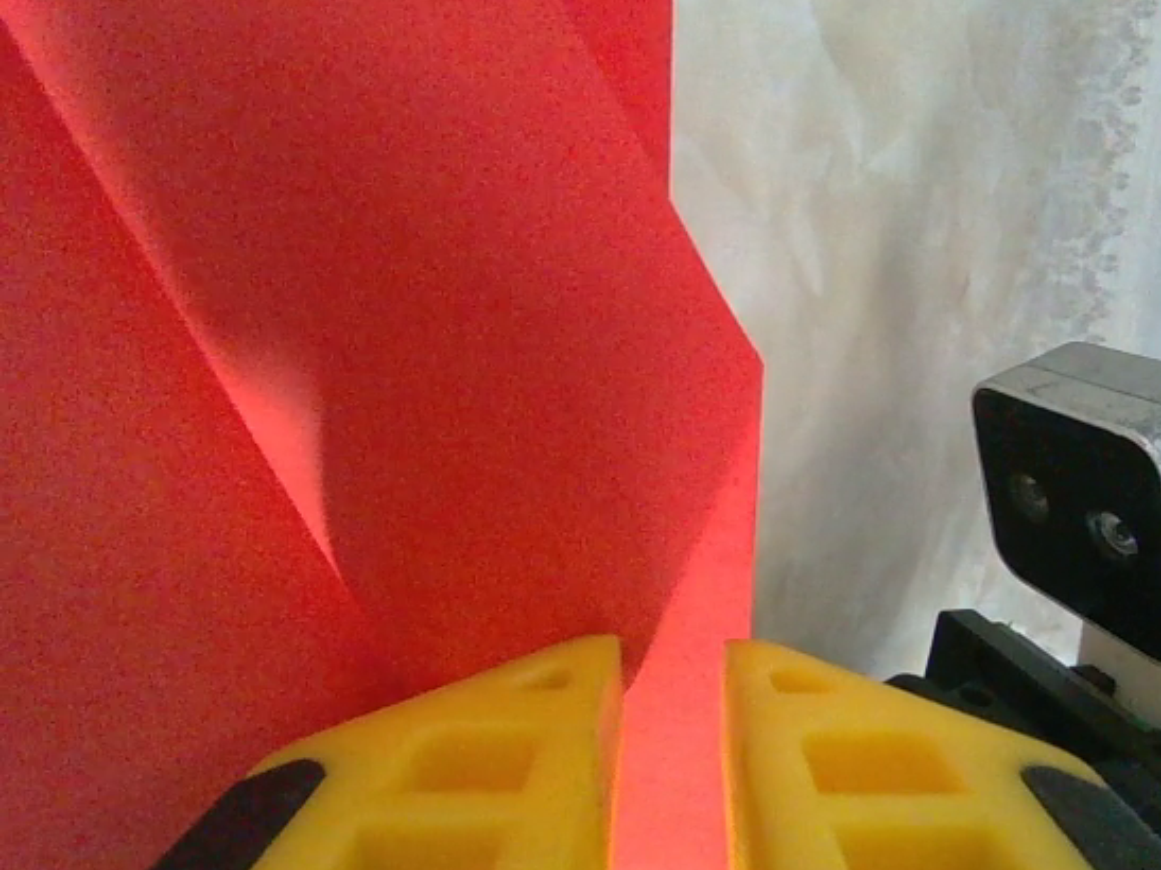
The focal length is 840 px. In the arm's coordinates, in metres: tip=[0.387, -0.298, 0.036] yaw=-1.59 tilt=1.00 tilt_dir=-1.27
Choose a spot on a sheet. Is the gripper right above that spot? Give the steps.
Sheet: at (321, 327)
Spot straight below the gripper: (651, 670)
Gap right in the image ≈ -0.032 m
Gap up in the image ≈ 0.042 m
Image right, in the arm's axes = (cos(yaw), sin(yaw)) = (cos(-1.59), sin(-1.59)) = (-0.019, -1.000)
Image up, in the arm's axes = (-sin(yaw), cos(yaw)) = (1.000, -0.019)
Move = gap right × image right + gap up × image up = -0.032 × (-0.019, -1.000) + 0.042 × (1.000, -0.019) = (0.043, 0.031) m
Goal = tip + move = (0.387, -0.298) + (0.043, 0.031) = (0.430, -0.267) m
Length of the move = √(0.043² + 0.031²) = 0.053 m
Lined up (within 0.02 m)? 0.053 ≥ 0.02, so no
